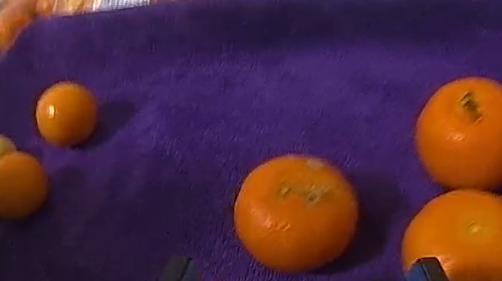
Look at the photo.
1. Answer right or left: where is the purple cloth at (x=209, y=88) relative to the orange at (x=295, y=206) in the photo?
left
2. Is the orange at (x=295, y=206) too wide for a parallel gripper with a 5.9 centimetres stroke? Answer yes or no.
no
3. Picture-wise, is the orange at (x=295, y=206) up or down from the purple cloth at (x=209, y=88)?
down
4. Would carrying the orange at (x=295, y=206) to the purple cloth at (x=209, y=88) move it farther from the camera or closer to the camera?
farther
